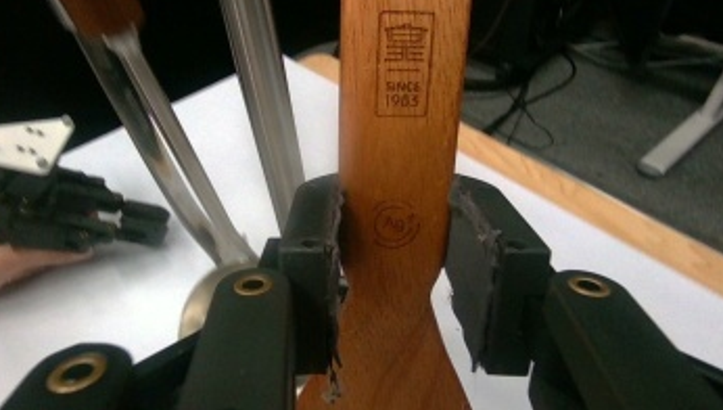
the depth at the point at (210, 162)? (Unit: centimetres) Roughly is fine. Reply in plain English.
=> The range from the camera to the point at (210, 162) is 51 centimetres.
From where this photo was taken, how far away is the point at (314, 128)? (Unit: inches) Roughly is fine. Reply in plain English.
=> The estimated depth of the point at (314, 128) from the camera is 21 inches.
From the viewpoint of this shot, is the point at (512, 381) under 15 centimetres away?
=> no
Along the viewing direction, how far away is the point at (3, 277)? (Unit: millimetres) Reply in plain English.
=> The camera sees the point at (3, 277) at a depth of 366 millimetres.
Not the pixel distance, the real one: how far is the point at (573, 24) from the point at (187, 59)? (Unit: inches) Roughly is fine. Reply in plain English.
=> In the real scene, the point at (573, 24) and the point at (187, 59) are separated by 55 inches, point to point.
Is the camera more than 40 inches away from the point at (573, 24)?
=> yes
